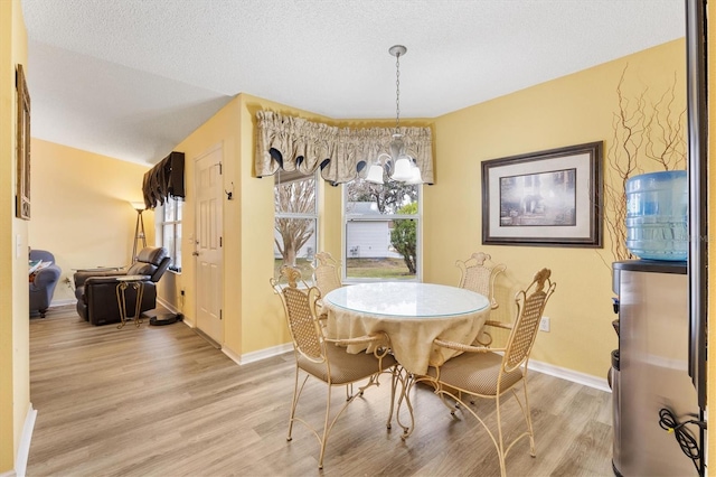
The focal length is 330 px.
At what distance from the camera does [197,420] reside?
210 cm

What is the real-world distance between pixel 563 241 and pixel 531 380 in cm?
115

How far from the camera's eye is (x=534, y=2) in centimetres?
186

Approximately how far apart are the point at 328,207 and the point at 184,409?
7.35 ft

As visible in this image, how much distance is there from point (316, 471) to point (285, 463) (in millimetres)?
179

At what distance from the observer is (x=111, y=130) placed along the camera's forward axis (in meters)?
4.20

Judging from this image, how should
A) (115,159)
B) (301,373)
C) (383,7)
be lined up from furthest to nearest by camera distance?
1. (115,159)
2. (301,373)
3. (383,7)

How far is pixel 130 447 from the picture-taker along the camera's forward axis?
1.84 meters

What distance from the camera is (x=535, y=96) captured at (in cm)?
285

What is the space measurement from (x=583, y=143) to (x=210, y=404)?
11.1 ft

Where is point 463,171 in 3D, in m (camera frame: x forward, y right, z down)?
(3.35, 1.07, -0.67)

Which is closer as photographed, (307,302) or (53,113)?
(307,302)

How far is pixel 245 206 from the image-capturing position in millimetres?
3086

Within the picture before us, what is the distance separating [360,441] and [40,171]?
664cm

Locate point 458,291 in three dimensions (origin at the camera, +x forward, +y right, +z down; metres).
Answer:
(2.39, 0.72, 0.38)

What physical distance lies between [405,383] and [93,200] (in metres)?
6.47

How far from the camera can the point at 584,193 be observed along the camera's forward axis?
2.58 meters

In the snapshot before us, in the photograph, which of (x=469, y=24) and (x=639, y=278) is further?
(x=469, y=24)

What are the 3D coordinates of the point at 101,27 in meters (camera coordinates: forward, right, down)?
(2.11, -1.63, -1.34)

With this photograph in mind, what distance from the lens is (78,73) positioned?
108 inches

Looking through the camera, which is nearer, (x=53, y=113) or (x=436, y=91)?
(x=436, y=91)

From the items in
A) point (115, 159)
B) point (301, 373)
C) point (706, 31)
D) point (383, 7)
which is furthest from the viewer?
point (115, 159)

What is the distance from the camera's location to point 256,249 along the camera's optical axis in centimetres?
316
